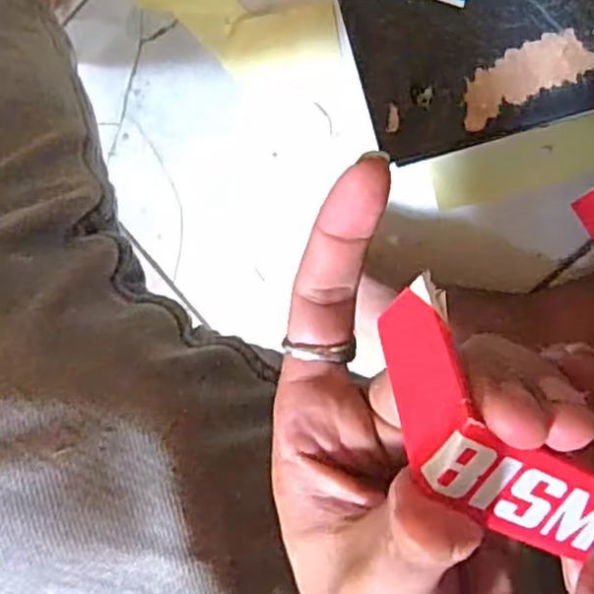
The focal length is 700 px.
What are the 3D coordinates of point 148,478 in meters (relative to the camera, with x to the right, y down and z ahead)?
(-0.042, 0.052, 0.239)

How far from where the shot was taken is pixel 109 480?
0.772 ft

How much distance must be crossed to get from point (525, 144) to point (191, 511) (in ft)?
1.092

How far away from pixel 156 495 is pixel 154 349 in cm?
4.6

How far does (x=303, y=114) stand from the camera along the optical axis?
20.23 inches

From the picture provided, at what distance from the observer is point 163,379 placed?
0.817 ft

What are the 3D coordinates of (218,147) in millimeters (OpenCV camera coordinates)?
(-58, -117, 543)

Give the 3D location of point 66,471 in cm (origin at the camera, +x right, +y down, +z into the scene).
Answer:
(-6.4, 4.7, 23.1)

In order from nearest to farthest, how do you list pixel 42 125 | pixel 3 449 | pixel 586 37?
pixel 3 449 → pixel 586 37 → pixel 42 125

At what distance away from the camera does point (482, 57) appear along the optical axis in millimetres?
337

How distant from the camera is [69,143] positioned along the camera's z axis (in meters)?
0.360

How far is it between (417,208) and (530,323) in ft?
0.382

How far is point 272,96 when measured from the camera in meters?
0.517

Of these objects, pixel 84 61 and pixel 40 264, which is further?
pixel 84 61

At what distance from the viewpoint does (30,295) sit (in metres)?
0.251

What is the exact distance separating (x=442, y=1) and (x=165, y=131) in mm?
282

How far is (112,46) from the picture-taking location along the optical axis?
555mm

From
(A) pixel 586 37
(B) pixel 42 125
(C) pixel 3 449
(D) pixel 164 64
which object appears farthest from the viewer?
(D) pixel 164 64

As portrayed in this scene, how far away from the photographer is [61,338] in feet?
0.799

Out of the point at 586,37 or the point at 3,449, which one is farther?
the point at 586,37

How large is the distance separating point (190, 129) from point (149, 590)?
37.5cm
